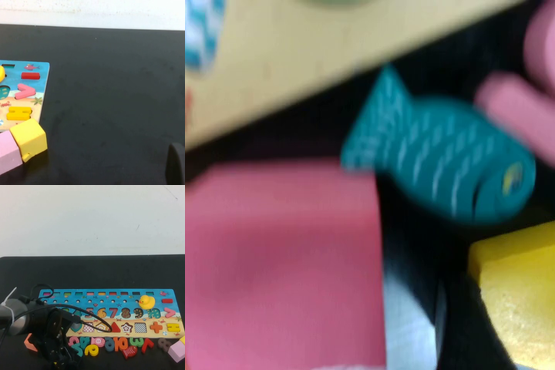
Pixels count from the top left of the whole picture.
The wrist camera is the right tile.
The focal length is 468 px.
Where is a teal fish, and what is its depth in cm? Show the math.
Position in the image: (445, 165)
Endpoints: (360, 112), (529, 197)
Span in pixels = √((529 - 360)² + (197 - 112)²) = 189 px
True span ≈ 4.1 cm
Distance = focal length · true span / span in pixels = 468 · 4.1 / 189 = 10.2 cm
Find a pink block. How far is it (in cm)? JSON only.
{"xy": [274, 261], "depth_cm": 8.1}
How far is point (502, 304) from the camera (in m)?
0.110
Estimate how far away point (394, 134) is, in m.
0.099
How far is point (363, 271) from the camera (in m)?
0.083
